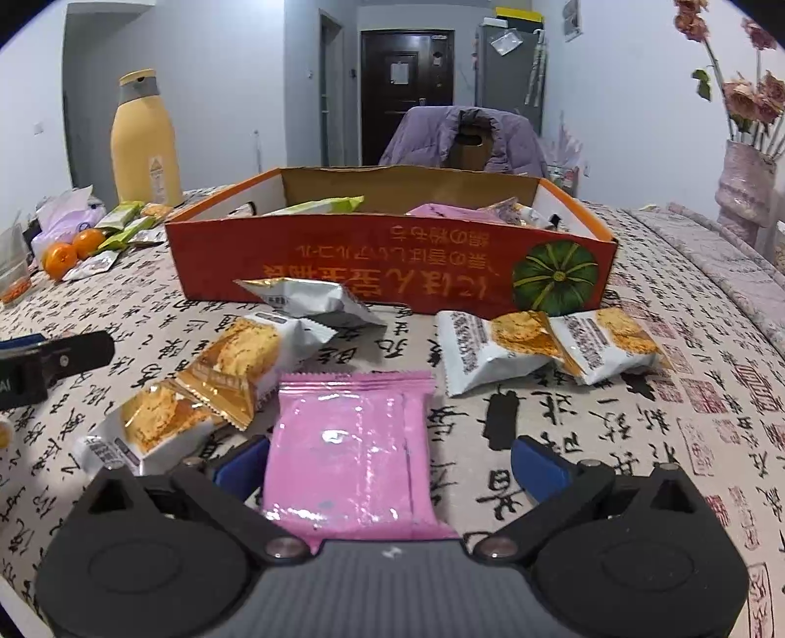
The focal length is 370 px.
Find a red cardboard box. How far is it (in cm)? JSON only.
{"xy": [343, 265], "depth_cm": 23.0}
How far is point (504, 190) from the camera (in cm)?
38.1
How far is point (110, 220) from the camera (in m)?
0.408
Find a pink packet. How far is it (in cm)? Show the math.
Position in the image: (343, 451)
Endpoints: (266, 464), (429, 451)
Apparent span = √((429 − 266)² + (464 − 451)²) = 164 px
Physical span ≈ 5.7 cm
Depth = focal length × physical span ÷ apparent span = 370 × 5.7 ÷ 164 = 12.9 cm
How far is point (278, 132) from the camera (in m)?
2.294
